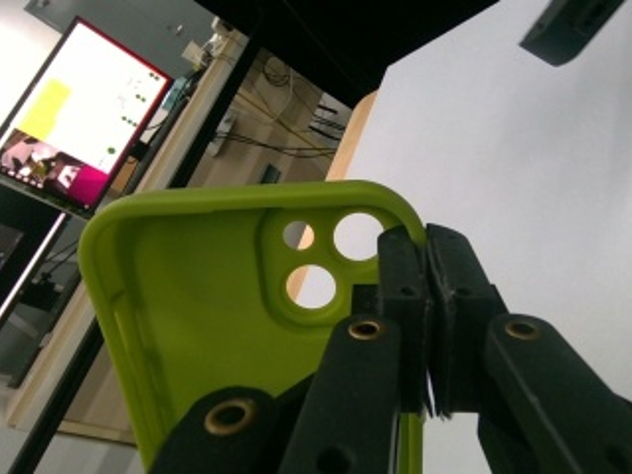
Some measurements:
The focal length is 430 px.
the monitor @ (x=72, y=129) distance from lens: 154.9 cm
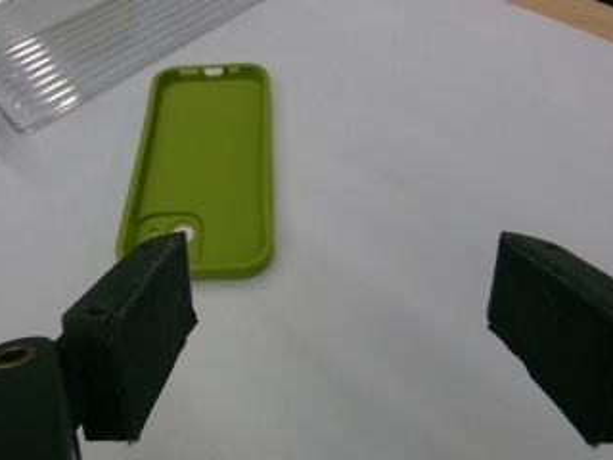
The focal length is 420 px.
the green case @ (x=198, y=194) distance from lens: 23.2 cm
